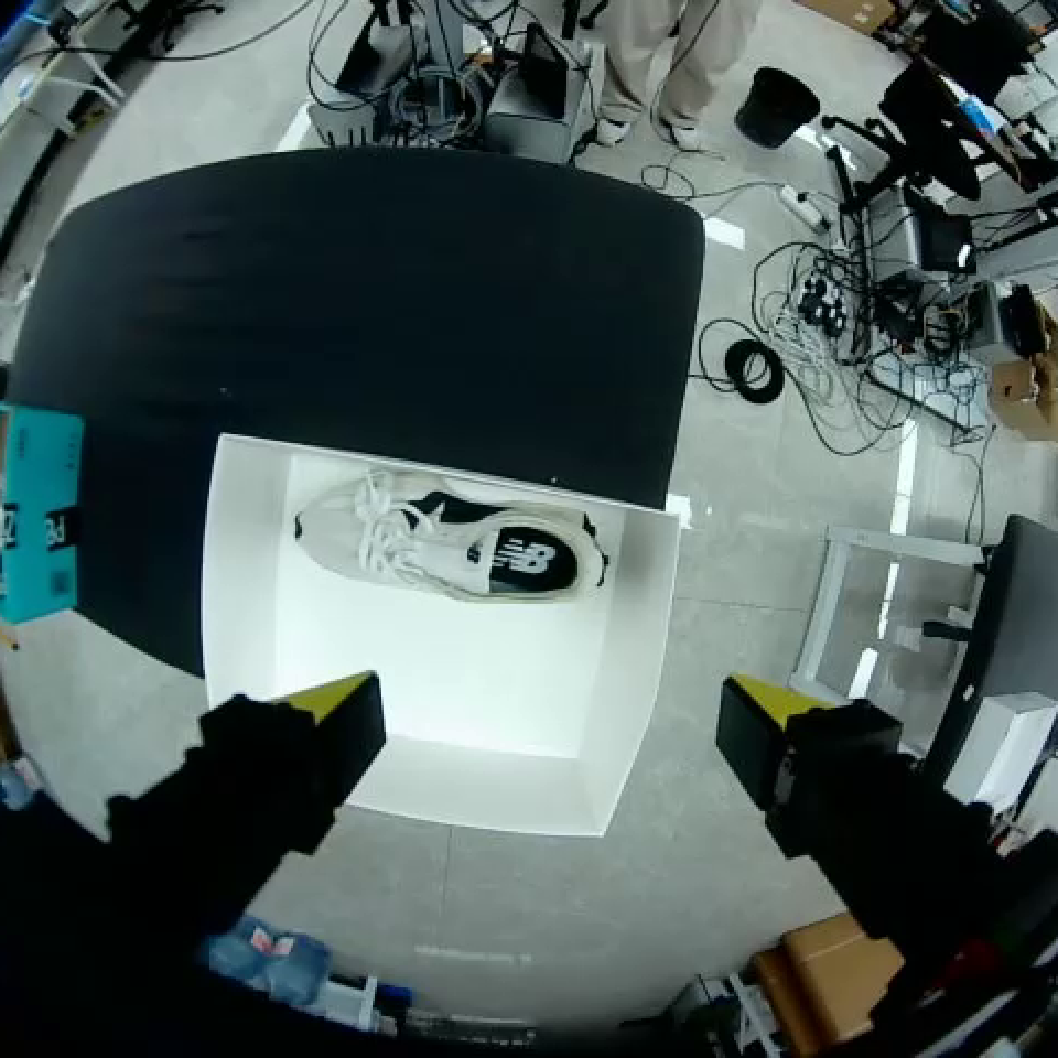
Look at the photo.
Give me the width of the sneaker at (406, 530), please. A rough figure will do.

Approx. 9cm.

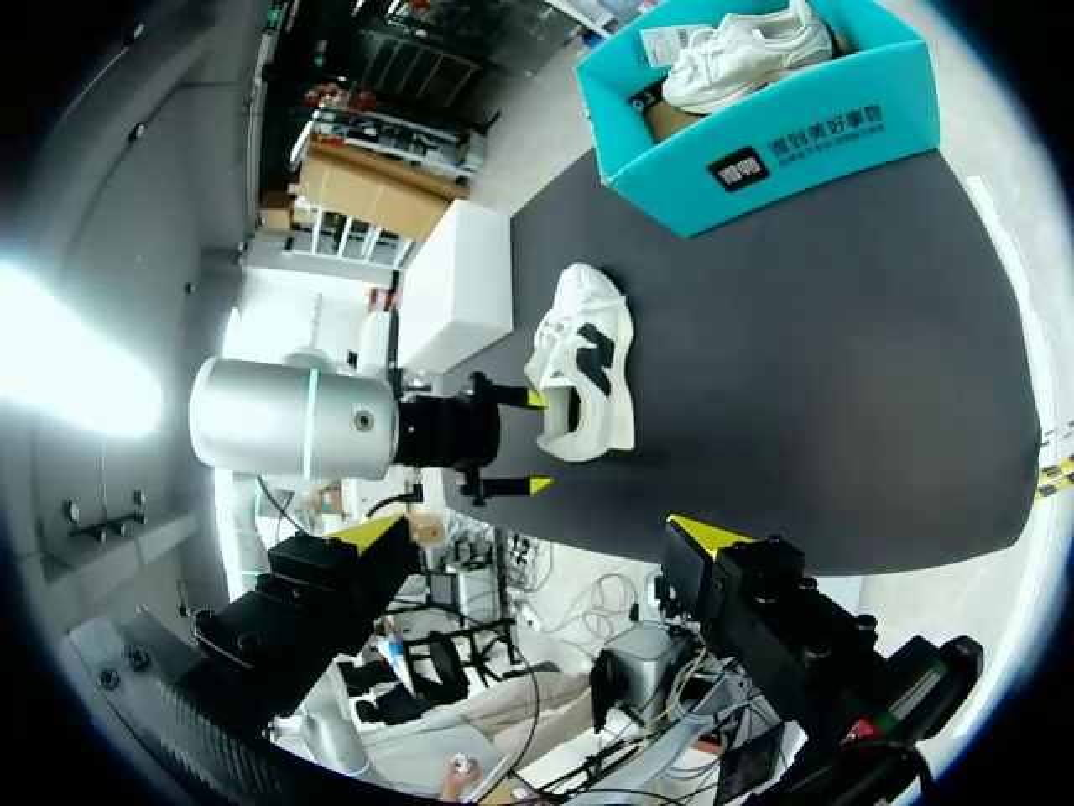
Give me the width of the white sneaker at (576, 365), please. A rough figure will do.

Approx. 13cm.

